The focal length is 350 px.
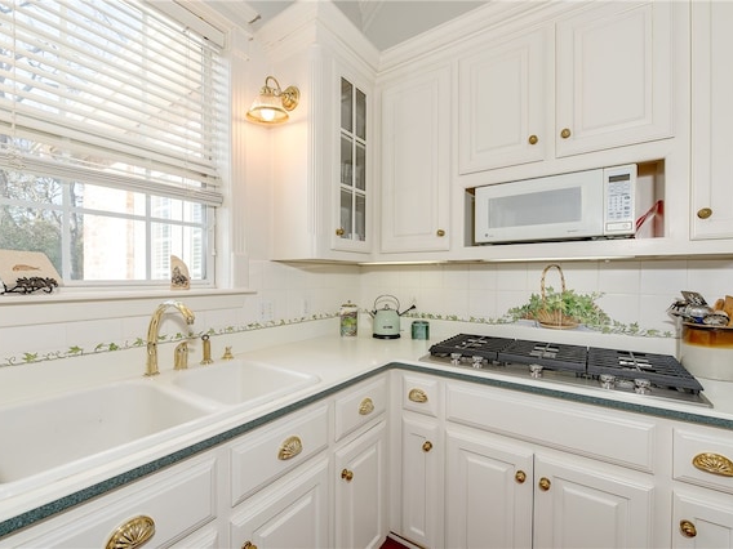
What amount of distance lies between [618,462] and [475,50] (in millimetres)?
1764

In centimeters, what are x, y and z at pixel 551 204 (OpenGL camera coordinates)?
(78, 30, -151)

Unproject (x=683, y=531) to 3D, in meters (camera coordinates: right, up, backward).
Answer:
(0.94, -0.77, -1.08)

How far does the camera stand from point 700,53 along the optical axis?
1.25m

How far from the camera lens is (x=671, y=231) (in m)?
1.30

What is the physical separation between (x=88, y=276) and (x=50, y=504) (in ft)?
2.94

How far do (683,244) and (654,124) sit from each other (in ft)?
1.47

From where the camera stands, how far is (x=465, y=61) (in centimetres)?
170

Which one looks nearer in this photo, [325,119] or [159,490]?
[159,490]

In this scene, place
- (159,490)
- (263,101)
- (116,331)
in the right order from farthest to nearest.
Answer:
1. (263,101)
2. (116,331)
3. (159,490)

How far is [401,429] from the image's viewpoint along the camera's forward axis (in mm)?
1576

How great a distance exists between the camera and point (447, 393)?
4.80 ft

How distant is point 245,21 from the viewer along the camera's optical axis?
5.35 ft

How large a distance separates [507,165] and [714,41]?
73 centimetres

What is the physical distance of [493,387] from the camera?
53.9 inches

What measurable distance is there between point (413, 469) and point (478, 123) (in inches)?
63.3

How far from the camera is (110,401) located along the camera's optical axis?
1121 mm

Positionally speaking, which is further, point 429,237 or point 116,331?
point 429,237

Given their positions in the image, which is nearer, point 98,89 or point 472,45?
point 98,89

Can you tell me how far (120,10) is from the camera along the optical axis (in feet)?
4.23

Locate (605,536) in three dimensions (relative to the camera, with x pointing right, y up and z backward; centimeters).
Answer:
(79, -87, -119)

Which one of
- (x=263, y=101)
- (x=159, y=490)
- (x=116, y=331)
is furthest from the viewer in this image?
(x=263, y=101)

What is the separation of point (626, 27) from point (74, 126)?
2025 mm
